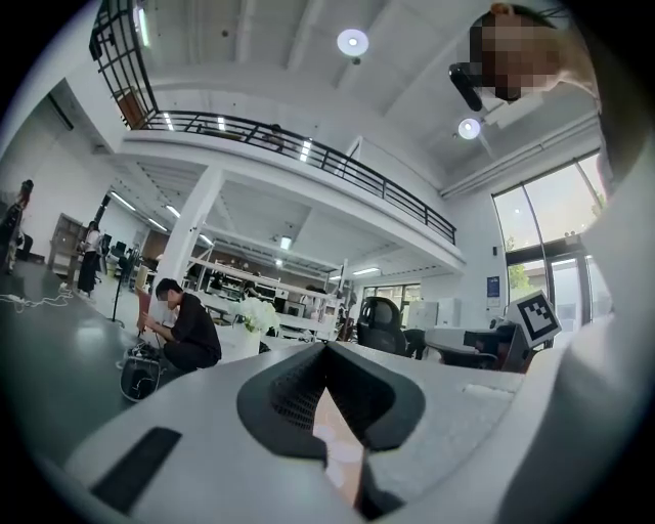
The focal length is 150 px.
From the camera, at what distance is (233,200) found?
107.63 inches

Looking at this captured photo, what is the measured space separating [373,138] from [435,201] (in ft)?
7.703

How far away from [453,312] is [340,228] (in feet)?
10.214

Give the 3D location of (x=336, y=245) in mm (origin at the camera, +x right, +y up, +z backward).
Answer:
(273, 470, -3832)

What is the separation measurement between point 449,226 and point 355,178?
294.6 centimetres

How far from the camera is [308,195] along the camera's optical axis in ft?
6.335

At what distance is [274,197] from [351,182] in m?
1.350

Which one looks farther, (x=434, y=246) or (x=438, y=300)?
(x=438, y=300)

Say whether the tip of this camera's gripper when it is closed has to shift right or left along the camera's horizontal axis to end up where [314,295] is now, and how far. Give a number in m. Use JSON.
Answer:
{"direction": "left", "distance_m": 0.137}

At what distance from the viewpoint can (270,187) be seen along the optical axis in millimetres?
1880

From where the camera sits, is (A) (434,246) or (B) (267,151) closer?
(B) (267,151)

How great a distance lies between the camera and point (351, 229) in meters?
2.993

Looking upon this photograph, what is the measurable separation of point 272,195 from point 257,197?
13.16 inches

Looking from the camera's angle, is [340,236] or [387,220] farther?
[340,236]

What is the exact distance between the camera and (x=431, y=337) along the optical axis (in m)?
0.184

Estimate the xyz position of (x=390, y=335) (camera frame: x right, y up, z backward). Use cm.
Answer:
(31.0, -34.0, -66.8)

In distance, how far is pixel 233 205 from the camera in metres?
2.902

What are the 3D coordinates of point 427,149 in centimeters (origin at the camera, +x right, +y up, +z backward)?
(297.7, 333.6, -342.7)

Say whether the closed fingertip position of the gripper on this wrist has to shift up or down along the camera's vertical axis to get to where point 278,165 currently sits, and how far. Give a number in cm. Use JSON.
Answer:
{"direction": "up", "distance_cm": 135.9}

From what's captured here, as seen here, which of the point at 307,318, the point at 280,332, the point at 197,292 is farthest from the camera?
the point at 307,318

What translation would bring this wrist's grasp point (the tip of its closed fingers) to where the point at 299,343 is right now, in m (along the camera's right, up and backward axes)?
(-0.381, -1.097, -1.969)

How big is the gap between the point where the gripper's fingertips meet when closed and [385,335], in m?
0.740

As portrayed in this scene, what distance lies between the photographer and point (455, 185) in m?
3.198

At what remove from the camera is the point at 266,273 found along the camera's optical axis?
19.021 feet

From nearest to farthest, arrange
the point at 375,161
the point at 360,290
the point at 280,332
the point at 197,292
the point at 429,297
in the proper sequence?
the point at 197,292, the point at 280,332, the point at 375,161, the point at 429,297, the point at 360,290

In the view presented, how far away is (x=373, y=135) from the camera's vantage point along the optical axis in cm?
303.8

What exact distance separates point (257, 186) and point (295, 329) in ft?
7.396
